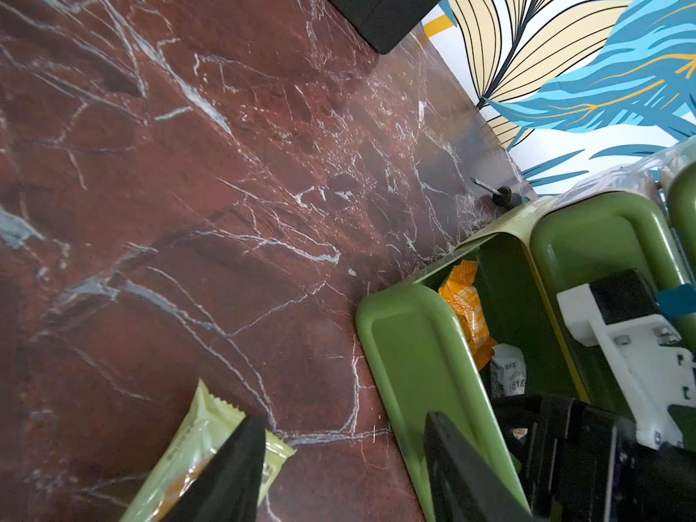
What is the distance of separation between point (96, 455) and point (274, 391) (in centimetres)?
7.1

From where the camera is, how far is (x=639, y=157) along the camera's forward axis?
0.530m

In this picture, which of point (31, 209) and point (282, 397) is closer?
point (31, 209)

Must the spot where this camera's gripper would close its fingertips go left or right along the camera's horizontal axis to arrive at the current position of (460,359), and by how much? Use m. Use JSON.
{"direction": "right", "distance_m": 0.061}

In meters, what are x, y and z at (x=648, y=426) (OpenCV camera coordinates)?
(0.155, 0.080, 0.152)

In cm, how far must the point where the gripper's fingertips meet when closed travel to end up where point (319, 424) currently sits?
7.8

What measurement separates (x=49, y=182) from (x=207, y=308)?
0.077 meters

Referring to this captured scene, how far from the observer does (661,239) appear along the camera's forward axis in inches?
7.25

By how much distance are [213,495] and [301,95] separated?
23.0cm

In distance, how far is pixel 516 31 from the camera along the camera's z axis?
16.40 inches

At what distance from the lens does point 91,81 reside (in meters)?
0.132

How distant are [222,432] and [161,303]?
0.058 m

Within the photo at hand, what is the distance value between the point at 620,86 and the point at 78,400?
2.247 feet

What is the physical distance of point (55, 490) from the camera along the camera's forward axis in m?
0.095

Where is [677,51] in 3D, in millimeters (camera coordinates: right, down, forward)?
(450, -269, 405)

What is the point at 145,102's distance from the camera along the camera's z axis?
146 mm

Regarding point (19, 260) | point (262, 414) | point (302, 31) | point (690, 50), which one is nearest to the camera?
point (19, 260)

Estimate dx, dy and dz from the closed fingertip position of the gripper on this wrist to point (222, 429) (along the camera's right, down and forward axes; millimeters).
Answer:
(-49, 12, 20)

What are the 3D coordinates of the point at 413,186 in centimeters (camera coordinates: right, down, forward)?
(6.6, -7.0, 29.5)

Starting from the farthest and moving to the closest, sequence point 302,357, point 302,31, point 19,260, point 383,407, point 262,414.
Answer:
point 302,31 > point 383,407 > point 302,357 > point 262,414 > point 19,260

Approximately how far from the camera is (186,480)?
10.4 centimetres

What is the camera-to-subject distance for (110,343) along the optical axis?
0.374 ft

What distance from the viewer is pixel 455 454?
0.243 ft

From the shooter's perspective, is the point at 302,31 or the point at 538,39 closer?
the point at 302,31

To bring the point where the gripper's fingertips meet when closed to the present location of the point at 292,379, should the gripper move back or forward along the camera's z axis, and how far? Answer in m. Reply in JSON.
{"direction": "forward", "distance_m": 0.064}

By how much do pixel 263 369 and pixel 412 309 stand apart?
0.086 m

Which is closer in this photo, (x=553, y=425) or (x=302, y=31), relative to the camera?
(x=553, y=425)
